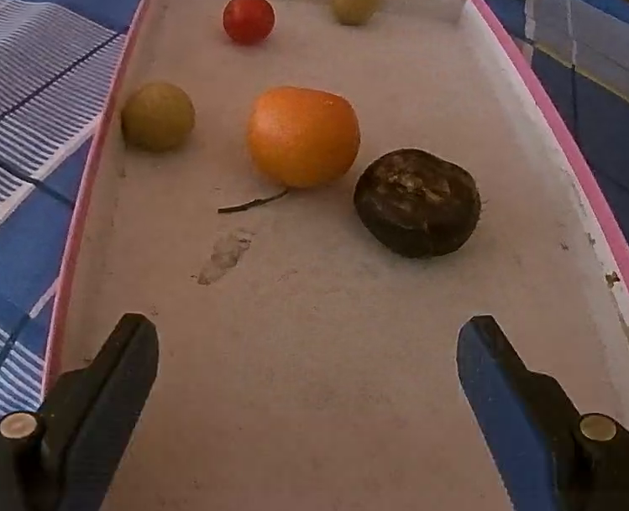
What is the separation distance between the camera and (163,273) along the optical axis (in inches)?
6.55

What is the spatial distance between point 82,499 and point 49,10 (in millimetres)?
274

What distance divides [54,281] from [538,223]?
0.192 meters

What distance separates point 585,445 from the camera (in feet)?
0.233

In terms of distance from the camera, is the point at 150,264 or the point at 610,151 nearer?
the point at 150,264

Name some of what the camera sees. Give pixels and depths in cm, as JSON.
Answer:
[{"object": "pink-rimmed tray", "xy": [531, 94], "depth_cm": 22.7}, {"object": "red tomato", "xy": [249, 18], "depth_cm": 23.3}, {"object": "dark brown fruit", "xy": [417, 203], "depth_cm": 17.3}]

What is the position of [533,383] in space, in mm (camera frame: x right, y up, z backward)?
(40, -24, -87)

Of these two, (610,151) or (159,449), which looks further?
(610,151)

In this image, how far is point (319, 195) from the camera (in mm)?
197

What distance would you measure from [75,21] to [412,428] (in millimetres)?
259

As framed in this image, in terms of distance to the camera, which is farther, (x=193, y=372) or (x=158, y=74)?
(x=158, y=74)

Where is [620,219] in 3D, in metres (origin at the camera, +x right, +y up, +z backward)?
(0.158, 0.014, -0.233)

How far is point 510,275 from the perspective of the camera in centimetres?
19.1

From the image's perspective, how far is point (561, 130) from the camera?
209 millimetres

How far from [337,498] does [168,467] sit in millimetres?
48

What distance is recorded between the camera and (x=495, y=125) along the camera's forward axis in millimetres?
242

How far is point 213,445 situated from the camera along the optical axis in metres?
0.139

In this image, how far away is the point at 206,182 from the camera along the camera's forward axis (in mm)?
191
